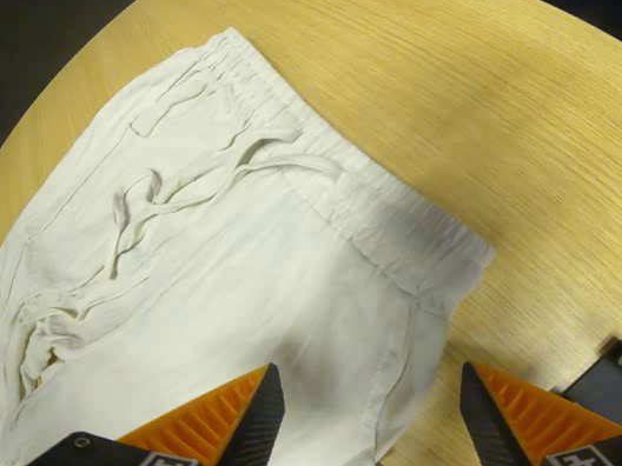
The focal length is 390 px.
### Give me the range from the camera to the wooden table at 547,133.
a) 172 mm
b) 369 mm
a

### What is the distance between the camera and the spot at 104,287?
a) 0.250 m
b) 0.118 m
a

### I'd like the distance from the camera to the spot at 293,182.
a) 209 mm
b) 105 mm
a

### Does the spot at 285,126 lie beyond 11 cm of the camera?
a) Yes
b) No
a

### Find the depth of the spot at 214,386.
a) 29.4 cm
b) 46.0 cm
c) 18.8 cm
c

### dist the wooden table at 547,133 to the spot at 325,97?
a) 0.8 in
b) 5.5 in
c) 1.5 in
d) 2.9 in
b

